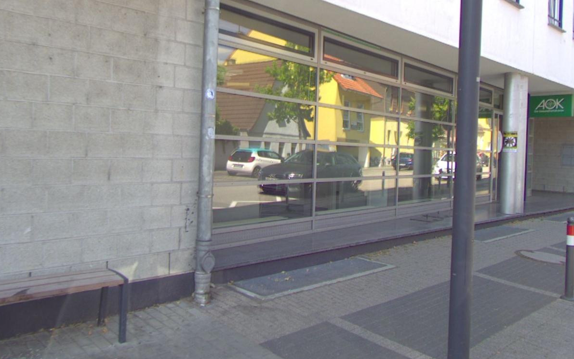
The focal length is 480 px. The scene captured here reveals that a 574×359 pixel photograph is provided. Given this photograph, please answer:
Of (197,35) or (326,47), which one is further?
(326,47)

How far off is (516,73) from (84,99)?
30.4 ft

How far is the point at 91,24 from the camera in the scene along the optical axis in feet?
11.6

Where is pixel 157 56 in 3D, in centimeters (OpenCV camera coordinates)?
(-112, -102, 397)

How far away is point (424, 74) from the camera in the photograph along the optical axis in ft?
36.6

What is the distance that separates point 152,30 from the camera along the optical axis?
3.92 meters

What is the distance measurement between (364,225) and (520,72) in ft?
16.9

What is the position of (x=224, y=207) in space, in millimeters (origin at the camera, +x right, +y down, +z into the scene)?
(-893, 384, 6726)

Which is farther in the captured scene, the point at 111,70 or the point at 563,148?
the point at 563,148

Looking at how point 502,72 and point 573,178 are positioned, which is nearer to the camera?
point 502,72

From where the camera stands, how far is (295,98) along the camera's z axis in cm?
635

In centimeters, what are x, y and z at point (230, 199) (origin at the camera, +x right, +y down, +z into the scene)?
(-82, 27, 673)

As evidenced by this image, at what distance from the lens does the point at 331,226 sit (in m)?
7.20

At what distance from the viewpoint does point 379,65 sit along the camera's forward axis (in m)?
9.07

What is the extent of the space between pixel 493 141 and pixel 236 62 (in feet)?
24.3

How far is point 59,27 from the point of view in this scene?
3.37 metres

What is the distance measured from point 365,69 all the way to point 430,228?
2585mm

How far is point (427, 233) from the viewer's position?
7750 millimetres

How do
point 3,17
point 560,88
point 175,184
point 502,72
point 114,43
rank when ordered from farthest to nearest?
point 560,88 > point 502,72 > point 175,184 > point 114,43 > point 3,17

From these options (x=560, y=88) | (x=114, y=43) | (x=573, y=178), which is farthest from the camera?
(x=573, y=178)

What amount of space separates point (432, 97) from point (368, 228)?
5491 millimetres

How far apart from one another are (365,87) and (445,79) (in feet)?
11.7

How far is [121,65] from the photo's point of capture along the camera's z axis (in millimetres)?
3756
